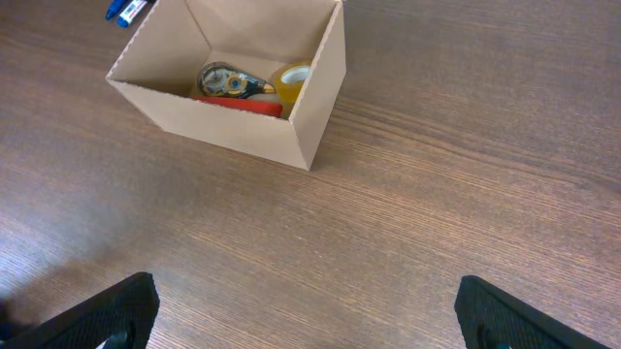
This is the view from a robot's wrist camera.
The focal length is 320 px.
Q: Does the gripper's pointing line miss the tape roll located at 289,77 by more than 2 cm?
A: yes
Q: Hey, if I want the gripper to line up with the box located at 259,34, should it head down or up in the picture?
A: up
Q: Horizontally in the frame, is the hand to the right or left of the box located at 259,34?
A: right
Q: down or up in the image to keep the gripper away from the small tape dispenser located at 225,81?
A: down
Q: Compared with the gripper, is the small tape dispenser farther left?
A: yes
